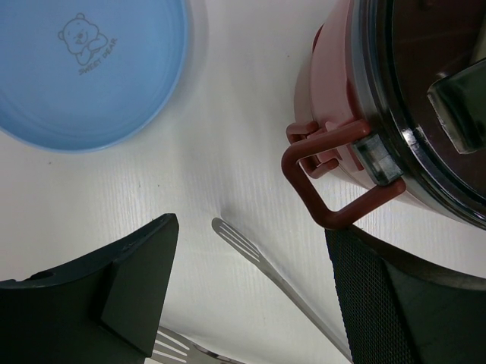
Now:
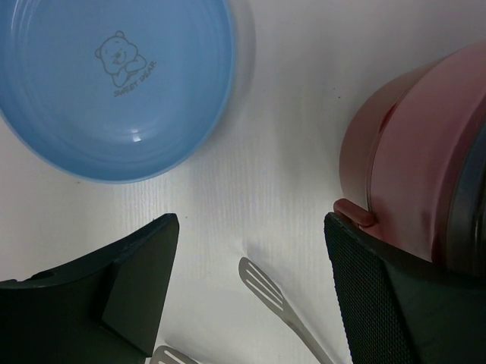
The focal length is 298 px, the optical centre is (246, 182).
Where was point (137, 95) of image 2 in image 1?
[101, 71]
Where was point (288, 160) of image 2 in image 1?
[248, 118]
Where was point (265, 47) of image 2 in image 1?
[216, 17]
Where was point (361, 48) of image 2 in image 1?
[301, 10]
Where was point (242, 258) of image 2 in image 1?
[215, 219]
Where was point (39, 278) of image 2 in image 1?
on the gripper
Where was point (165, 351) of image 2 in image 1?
hidden
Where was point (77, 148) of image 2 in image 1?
[45, 126]
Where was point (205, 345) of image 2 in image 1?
[189, 316]
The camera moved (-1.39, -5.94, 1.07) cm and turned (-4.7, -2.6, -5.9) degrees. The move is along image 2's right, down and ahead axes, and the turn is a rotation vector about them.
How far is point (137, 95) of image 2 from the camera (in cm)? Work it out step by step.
Match in image 1: (101, 71)
Lens distortion: small
Without the rotation = (101, 71) rotated by (4.7, 2.6, 5.9) degrees = (126, 31)
Disparity in y = 31 - 95 = -64 px
Pixels from centre = 31 - 182 = -151 px
Depth = (focal length * move down - pixels from centre * move ahead) / disparity = (298 * (-5.94) - (-151) * 1.07) / (-64) = (-1770.12 - (-161.57)) / (-64) = -1608.55 / (-64) = 25.1 cm
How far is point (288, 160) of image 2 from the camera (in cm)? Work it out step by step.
Match in image 1: (248, 118)
Lens distortion: small
Without the rotation = (248, 118) rotated by (4.7, 2.6, 5.9) degrees = (270, 93)
Disparity in y = 93 - 160 = -67 px
Pixels from centre = 93 - 182 = -89 px
Depth = (focal length * move down - pixels from centre * move ahead) / disparity = (298 * (-5.94) - (-89) * 1.07) / (-67) = (-1770.12 - (-95.23)) / (-67) = -1674.89 / (-67) = 25.0 cm
